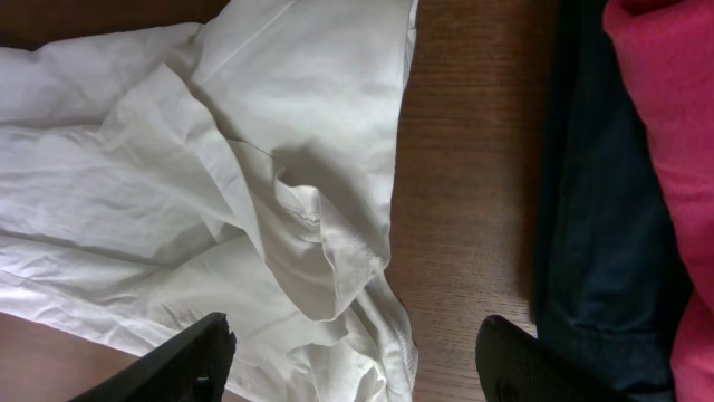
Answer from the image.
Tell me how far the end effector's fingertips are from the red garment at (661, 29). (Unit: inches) 4.2 inches
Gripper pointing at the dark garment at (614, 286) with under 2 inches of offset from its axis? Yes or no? No
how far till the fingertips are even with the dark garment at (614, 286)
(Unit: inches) 1.6 inches
